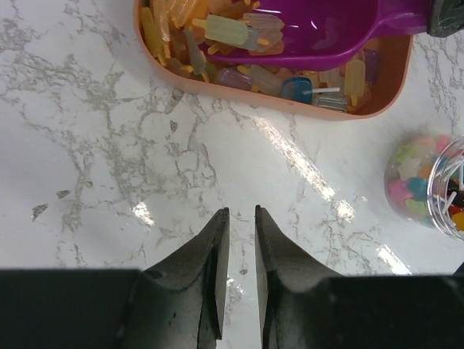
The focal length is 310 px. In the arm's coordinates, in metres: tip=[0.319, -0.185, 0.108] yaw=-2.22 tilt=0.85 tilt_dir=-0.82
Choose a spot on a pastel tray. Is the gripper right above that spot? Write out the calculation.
Pastel tray: pixel (395, 49)
Going straight down, the gripper lands at: (219, 195)
Gap right in the picture ≈ 0.131 m
Gap up in the picture ≈ 0.109 m
Picture right, in the arm's axes = (cos(yaw), sin(yaw)) = (cos(-2.22), sin(-2.22)) = (-0.605, -0.797)
Picture up, in the arm's axes = (-sin(yaw), cos(yaw)) = (0.797, -0.605)
Move = gap right · picture right + gap up · picture up = 0.131 · (-0.605, -0.797) + 0.109 · (0.797, -0.605) = (0.008, -0.170) m
New position = tip + move = (0.319, -0.185) + (0.008, -0.170) = (0.327, -0.355) m
Length of the move = √(0.008² + (-0.170)²) = 0.170 m
Lined up (within 0.02 m)? 0.170 ≥ 0.02, so no
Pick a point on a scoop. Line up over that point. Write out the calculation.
Scoop: pixel (331, 19)
Going straight down, the gripper lands at: (219, 195)
Gap right in the picture ≈ 0.072 m
Gap up in the picture ≈ 0.121 m
Picture right, in the arm's axes = (cos(yaw), sin(yaw)) = (cos(-2.22), sin(-2.22)) = (-0.605, -0.797)
Picture up, in the arm's axes = (-sin(yaw), cos(yaw)) = (0.797, -0.605)
Move = gap right · picture right + gap up · picture up = 0.072 · (-0.605, -0.797) + 0.121 · (0.797, -0.605) = (0.053, -0.131) m
New position = tip + move = (0.319, -0.185) + (0.053, -0.131) = (0.372, -0.316) m
Length of the move = √(0.053² + (-0.131)²) = 0.141 m
Lined up to begin with (within 0.02 m)? 0.141 ≥ 0.02, so no
